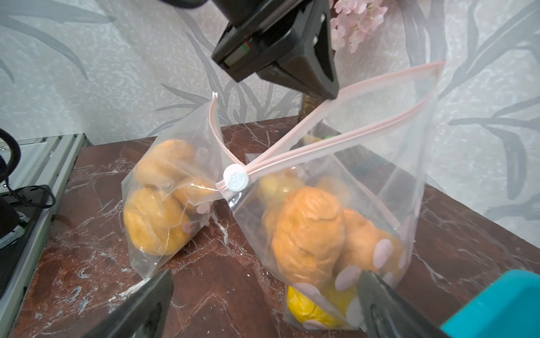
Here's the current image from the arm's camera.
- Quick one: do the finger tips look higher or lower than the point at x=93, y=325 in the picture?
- Higher.
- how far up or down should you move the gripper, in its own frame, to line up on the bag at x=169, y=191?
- Down 2.7cm.
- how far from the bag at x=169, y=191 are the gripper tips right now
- 16.1cm.
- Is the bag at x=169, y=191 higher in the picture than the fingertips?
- Yes.
